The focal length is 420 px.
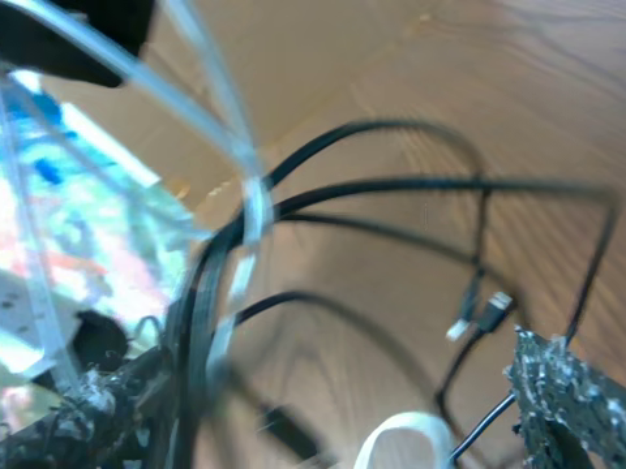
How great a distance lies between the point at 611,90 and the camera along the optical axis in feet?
1.32

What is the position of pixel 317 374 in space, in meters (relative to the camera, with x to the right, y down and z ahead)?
(0.005, 0.139, 0.420)

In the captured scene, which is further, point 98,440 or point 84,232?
point 84,232

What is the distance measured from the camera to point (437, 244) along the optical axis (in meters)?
0.43

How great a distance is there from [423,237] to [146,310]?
0.96 meters

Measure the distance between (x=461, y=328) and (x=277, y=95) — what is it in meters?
0.70

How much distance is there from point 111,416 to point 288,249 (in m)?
0.54

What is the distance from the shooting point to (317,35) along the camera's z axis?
0.84 m

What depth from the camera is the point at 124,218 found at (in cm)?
103.1

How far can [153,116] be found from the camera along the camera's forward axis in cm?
89.8

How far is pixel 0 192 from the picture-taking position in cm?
95.9

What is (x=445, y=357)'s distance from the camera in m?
0.34

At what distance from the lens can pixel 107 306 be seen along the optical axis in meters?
1.17

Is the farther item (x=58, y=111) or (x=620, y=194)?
(x=58, y=111)

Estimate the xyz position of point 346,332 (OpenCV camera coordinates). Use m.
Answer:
(0.035, 0.100, 0.431)

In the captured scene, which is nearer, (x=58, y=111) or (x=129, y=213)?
(x=58, y=111)

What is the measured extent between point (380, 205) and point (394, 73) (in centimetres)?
35.3
